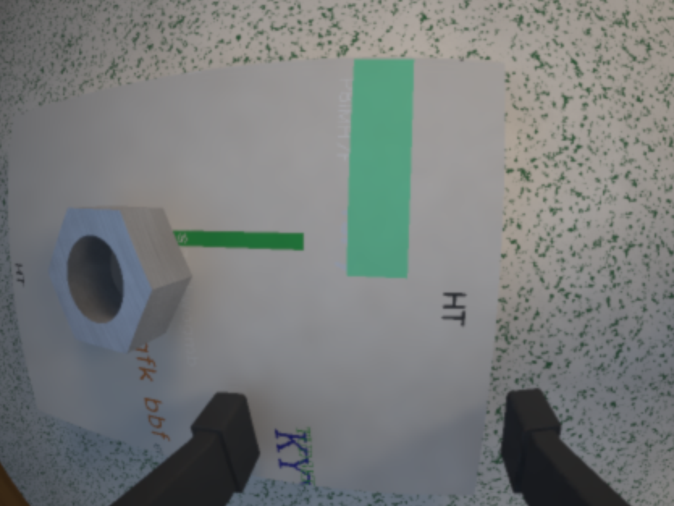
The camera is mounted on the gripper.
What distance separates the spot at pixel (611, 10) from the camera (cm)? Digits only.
10.7
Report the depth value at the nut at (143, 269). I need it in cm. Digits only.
9.5
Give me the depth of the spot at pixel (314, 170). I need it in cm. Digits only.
10.3
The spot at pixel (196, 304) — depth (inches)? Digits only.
4.6
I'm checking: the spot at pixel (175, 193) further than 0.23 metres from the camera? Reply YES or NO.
NO
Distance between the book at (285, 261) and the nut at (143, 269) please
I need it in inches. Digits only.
1.5
